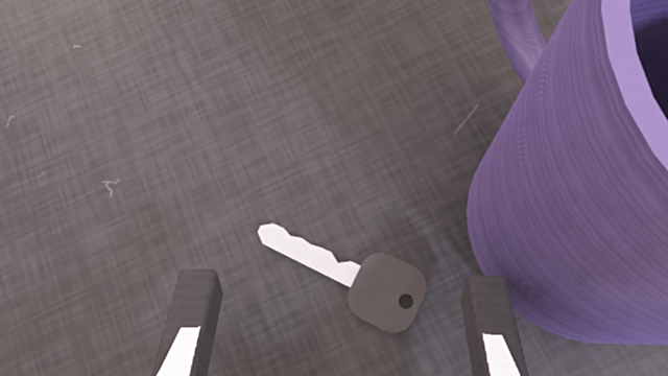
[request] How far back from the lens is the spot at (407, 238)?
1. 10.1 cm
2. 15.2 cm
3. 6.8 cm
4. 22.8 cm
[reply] 2. 15.2 cm
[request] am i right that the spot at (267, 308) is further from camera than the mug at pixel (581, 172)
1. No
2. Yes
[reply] 2. Yes
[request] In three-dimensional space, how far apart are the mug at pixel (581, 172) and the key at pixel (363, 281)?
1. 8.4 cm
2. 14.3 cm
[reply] 1. 8.4 cm
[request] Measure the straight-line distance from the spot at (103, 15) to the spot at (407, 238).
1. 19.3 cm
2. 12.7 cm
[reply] 2. 12.7 cm
